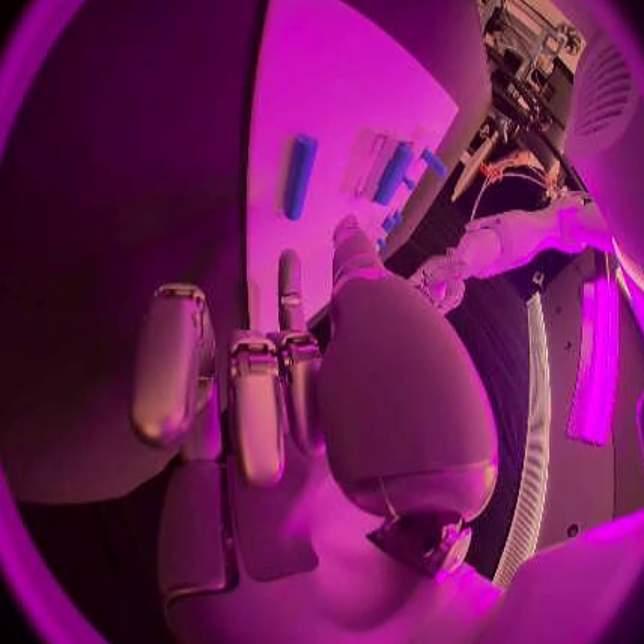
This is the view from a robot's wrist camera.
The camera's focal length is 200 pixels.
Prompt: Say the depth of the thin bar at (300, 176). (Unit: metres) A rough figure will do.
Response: Approximately 0.12 metres.

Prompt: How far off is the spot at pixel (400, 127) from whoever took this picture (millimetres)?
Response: Approximately 172 millimetres.

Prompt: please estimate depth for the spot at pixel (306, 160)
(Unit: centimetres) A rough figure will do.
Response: Approximately 11 centimetres.

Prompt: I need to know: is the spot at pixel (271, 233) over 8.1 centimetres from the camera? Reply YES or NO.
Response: YES.

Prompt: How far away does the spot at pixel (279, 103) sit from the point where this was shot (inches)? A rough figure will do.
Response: Approximately 3 inches.

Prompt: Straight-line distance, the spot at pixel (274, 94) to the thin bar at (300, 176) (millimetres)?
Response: Approximately 46 millimetres.

